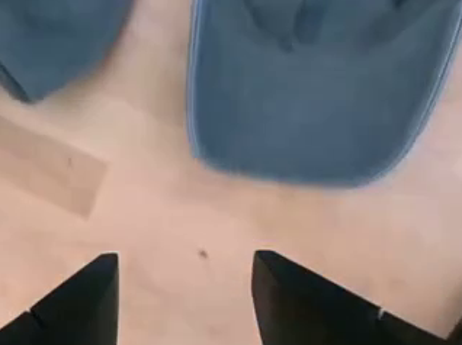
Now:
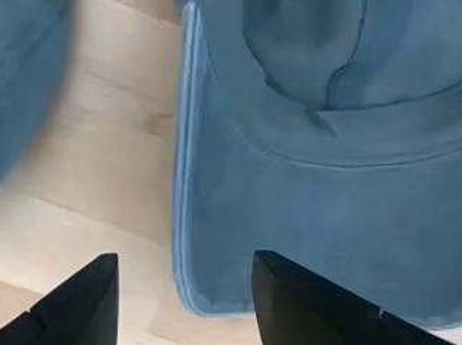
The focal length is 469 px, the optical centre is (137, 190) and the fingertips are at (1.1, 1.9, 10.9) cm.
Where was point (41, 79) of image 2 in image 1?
[115, 14]
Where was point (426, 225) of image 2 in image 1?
[349, 115]
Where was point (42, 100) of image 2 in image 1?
[114, 27]
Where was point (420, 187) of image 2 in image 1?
[347, 89]
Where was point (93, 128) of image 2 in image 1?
[142, 50]
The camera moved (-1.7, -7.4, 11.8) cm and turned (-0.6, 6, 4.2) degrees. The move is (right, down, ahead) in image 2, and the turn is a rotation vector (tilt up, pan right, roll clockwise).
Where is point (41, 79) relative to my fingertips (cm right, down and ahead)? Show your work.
Match in image 1: (115, 14)
Lens distortion: small
With the camera's turn undone = (115, 14) rotated by (0.6, -6, -4.2) degrees = (52, 10)
Shift in y = 10 - 79 = -69 px
Pixels from centre = 10 - 190 = -180 px
Depth = (focal length * move down - pixels from centre * move ahead) / shift = (469 * (-7.4) - (-180) * 11.8) / (-69) = (-3470.6 - (-2124)) / (-69) = -1346.6 / (-69) = 19.5 cm
Right of the camera = (x - centre x) * depth / focal length = (41 - 137) * 19.5 / 469 = -4.0 cm
Down from the camera = (y - centre y) * depth / focal length = (79 - 190) * 19.5 / 469 = -4.6 cm
Offset = (right, down, depth) - fingertips = (-4.0, -4.6, 19.5) - (1.1, 1.9, 10.9) = (-5.1, -6.5, 8.6) cm
Would the fingertips close on that exact spot? no
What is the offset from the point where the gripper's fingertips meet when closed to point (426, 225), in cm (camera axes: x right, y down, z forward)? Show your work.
Match in image 1: (349, 115)
Lens distortion: small
With the camera's turn undone = (349, 115) rotated by (0.6, -6, -4.2) degrees = (287, 100)
Shift in x = 287 - 426 = -139 px
Pixels from centre = 287 - 137 = 150 px
Depth = (focal length * move right - pixels from centre * move ahead) / shift = (469 * (-1.7) - 150 * 11.8) / (-139) = (-797.3 - 1770) / (-139) = -2567.3 / (-139) = 18.5 cm
Right of the camera = (x - centre x) * depth / focal length = (426 - 137) * 18.5 / 469 = 11.4 cm
Down from the camera = (y - centre y) * depth / focal length = (225 - 190) * 18.5 / 469 = 1.4 cm
Offset = (right, down, depth) - fingertips = (11.4, 1.4, 18.5) - (1.1, 1.9, 10.9) = (10.3, -0.5, 7.6) cm
Would the fingertips close on that exact spot? no
